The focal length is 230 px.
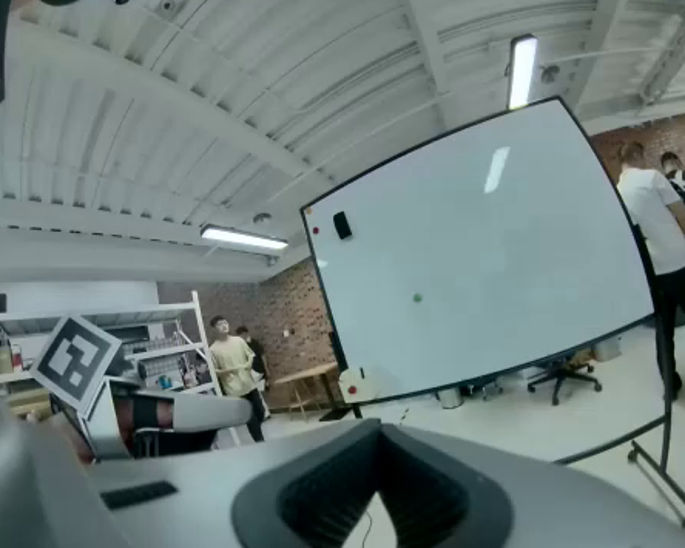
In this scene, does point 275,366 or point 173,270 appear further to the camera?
point 275,366

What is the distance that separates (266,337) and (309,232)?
3.707 meters

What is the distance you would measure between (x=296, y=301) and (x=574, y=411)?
151.82 inches

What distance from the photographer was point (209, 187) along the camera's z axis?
2.460 metres

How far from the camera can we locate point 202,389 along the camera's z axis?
85.56 inches

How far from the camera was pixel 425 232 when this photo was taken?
0.811 m

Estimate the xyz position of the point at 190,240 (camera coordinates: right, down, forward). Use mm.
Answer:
(-2135, -504, 3087)

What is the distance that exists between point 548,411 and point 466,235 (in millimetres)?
1786

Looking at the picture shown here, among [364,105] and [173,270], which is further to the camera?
[173,270]

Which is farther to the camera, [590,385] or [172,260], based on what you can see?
[172,260]

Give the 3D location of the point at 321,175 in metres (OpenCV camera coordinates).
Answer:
(-0.272, -1.213, 2.824)

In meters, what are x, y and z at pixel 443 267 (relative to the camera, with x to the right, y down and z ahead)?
(0.352, -0.026, 0.768)

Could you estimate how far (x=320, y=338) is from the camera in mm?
3655

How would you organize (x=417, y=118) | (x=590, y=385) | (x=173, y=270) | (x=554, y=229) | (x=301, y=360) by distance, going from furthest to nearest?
(x=301, y=360), (x=173, y=270), (x=417, y=118), (x=590, y=385), (x=554, y=229)

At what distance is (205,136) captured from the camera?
72.57 inches

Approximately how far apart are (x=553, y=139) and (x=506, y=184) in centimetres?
27.7

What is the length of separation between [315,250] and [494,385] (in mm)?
2541

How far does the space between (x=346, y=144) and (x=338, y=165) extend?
36.2 cm

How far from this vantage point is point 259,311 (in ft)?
14.357

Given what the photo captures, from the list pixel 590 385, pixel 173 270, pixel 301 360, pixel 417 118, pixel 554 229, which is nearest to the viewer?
pixel 554 229

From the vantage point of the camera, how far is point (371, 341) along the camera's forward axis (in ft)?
2.874

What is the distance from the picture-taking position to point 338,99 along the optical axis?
1890mm

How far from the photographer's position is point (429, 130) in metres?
2.437
